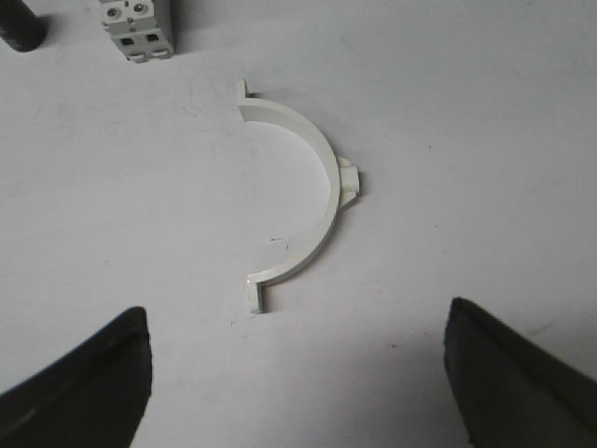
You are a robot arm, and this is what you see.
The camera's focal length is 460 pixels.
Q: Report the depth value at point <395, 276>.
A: 283mm
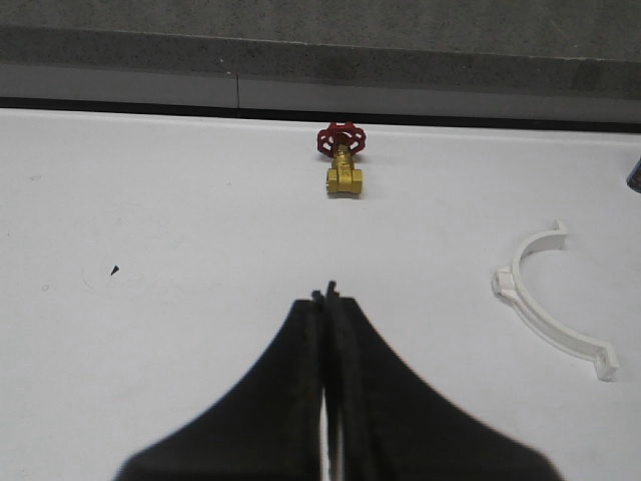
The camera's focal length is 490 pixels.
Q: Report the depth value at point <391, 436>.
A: 65mm
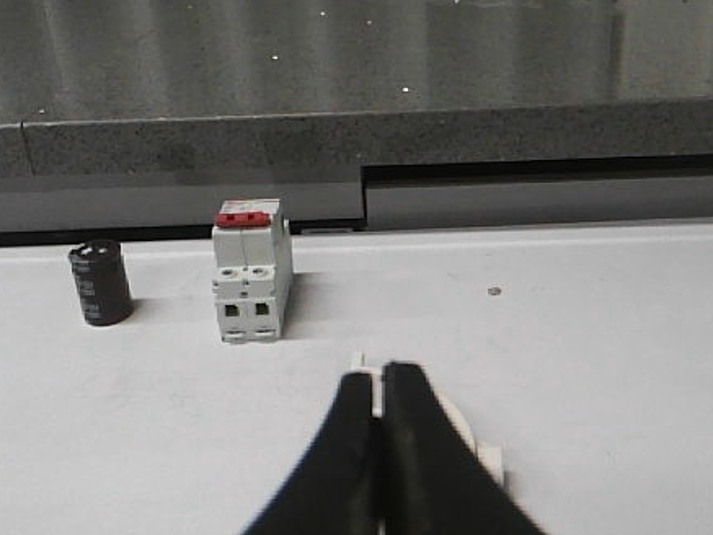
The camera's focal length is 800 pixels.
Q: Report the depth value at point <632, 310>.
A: 485mm
